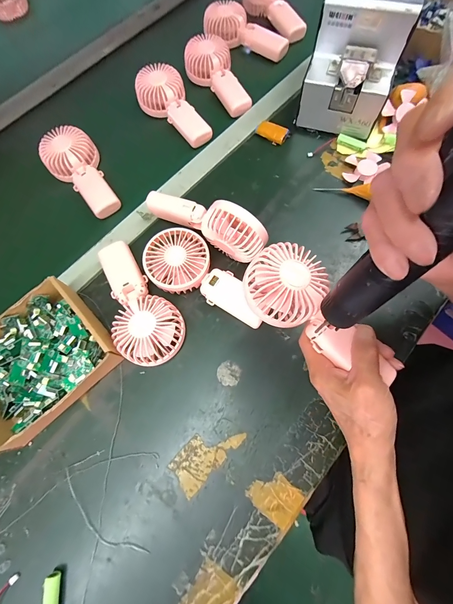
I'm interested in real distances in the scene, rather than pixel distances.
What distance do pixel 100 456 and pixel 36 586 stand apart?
134mm

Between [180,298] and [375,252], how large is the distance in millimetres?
274

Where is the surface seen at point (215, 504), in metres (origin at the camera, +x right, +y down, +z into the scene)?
(-0.012, 0.229, 0.311)

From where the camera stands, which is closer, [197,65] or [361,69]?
[361,69]

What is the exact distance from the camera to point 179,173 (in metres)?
0.462

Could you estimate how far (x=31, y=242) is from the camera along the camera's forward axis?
52.8 cm

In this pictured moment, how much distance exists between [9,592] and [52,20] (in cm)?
111.0

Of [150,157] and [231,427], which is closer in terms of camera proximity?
[231,427]

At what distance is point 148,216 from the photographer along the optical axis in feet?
1.447

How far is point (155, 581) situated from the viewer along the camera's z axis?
0.956ft

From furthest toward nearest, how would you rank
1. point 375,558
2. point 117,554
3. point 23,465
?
point 23,465 → point 117,554 → point 375,558

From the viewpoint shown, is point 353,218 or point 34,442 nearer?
point 34,442

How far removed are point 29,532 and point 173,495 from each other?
0.167m

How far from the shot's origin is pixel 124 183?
529mm

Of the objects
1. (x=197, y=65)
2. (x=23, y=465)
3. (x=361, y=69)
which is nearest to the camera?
(x=23, y=465)

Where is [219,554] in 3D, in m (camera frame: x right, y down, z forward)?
(-0.007, 0.272, 0.296)

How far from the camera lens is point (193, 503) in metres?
0.311

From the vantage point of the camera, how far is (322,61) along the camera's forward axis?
41.5cm

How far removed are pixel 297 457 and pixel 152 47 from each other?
2.778 ft

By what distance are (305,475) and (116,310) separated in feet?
1.060

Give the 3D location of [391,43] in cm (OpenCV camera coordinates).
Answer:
(23.0, -35.8, 38.1)

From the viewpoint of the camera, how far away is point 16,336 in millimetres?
359

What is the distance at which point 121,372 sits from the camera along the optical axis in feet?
1.208
